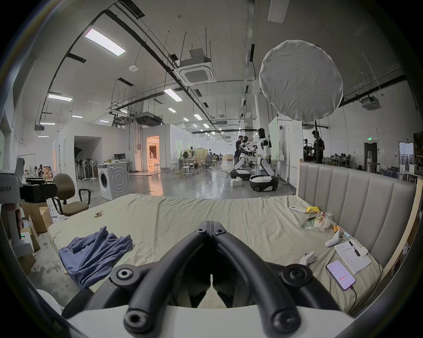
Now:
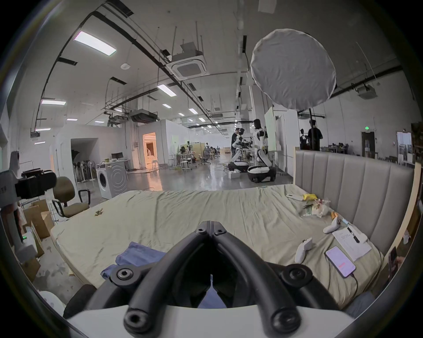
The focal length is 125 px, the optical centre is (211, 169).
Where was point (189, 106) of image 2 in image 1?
[194, 112]
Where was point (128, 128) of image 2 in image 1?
[133, 130]
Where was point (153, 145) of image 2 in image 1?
[156, 148]
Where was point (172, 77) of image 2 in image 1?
[179, 82]
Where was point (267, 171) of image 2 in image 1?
[269, 180]
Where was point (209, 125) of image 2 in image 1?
[212, 132]
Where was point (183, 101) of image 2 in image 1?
[188, 106]
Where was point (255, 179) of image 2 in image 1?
[257, 188]
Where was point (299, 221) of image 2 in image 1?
[301, 234]
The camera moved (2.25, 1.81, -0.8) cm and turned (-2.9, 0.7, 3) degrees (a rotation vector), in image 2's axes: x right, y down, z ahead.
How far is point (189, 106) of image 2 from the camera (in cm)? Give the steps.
In image 1: (194, 112)
Lens distortion: too large to triangulate
Depth ≈ 749.5 cm
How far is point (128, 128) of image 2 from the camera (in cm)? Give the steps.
In image 1: (133, 130)
Lens distortion: too large to triangulate
Depth ≈ 684.5 cm
